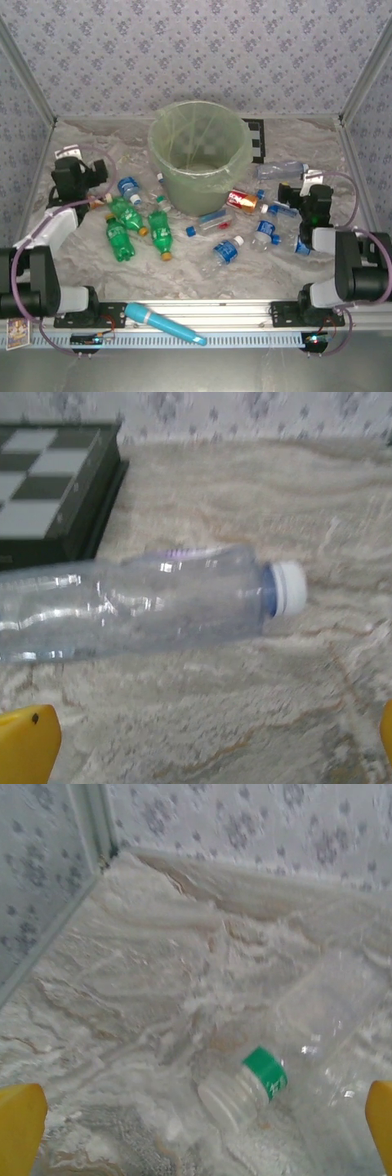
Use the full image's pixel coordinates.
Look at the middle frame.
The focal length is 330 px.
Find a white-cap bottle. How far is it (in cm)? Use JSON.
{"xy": [123, 601], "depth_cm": 17.4}
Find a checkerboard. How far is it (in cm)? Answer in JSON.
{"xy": [23, 484], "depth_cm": 25.5}
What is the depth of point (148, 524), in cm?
28.7
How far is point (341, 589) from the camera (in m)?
0.238
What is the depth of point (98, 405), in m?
0.394
